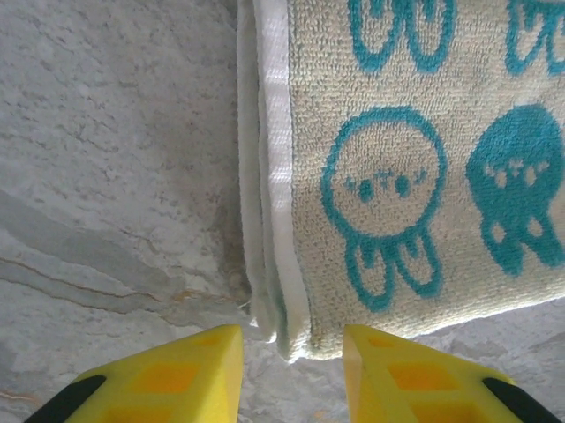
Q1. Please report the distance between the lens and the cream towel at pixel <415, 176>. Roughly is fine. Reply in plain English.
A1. In this image, the depth of the cream towel at pixel <415, 176> is roughly 12 cm.

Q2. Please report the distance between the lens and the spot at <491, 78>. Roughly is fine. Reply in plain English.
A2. In this image, the depth of the spot at <491, 78> is roughly 12 cm.

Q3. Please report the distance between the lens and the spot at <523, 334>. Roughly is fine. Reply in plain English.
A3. In this image, the depth of the spot at <523, 334> is roughly 17 cm.

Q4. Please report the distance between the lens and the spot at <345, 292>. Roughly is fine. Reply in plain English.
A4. In this image, the depth of the spot at <345, 292> is roughly 11 cm.

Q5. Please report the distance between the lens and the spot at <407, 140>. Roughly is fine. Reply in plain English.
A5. In this image, the depth of the spot at <407, 140> is roughly 12 cm.

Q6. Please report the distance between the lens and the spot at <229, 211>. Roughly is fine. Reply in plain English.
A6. In this image, the depth of the spot at <229, 211> is roughly 12 cm.

